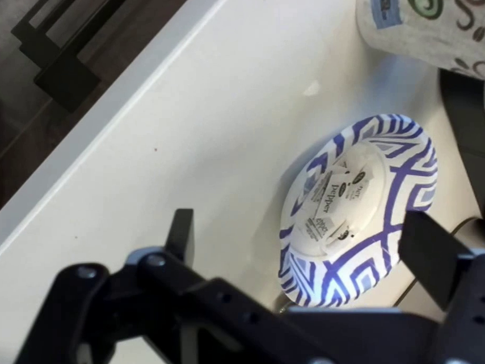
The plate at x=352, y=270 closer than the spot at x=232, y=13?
no
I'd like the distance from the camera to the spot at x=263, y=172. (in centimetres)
approximately 25.3 centimetres
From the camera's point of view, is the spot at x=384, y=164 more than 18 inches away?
no
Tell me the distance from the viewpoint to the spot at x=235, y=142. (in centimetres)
approximately 23.3 centimetres
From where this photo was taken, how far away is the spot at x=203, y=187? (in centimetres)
approximately 23.3 centimetres
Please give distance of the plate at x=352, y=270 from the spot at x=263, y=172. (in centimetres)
approximately 11.9 centimetres
